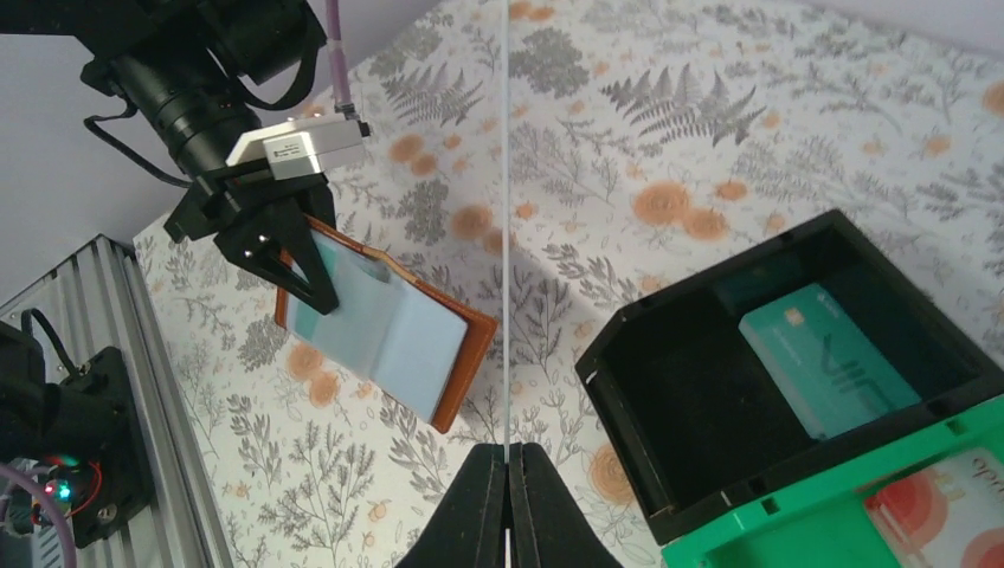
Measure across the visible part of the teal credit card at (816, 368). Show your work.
Actual size ≈ 6.0 cm
Edges: (782, 392), (865, 336)
Apparent size = sqrt((865 - 782)^2 + (392 - 336)^2) = 100 px
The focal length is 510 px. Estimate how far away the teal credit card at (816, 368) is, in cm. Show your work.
Distance from the camera = focal length * actual size / apparent size = 510 * 6.0 / 100 = 30.6 cm
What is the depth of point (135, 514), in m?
0.428
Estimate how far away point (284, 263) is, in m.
0.340
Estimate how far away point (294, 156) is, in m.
0.279
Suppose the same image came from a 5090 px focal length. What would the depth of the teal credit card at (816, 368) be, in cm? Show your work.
Distance from the camera = focal length * actual size / apparent size = 5090 * 6.0 / 100 = 305.4 cm
